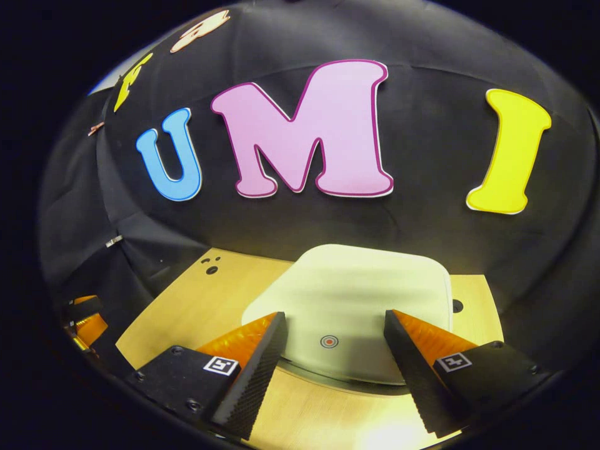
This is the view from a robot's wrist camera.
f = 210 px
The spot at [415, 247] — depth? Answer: approx. 41.1 centimetres
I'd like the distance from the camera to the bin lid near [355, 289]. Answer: approx. 18.8 centimetres
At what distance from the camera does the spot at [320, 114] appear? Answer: approx. 28.6 centimetres
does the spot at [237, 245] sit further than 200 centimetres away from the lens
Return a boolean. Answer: false
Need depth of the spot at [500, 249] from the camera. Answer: approx. 30.2 centimetres
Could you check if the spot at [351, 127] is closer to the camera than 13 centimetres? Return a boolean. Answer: false
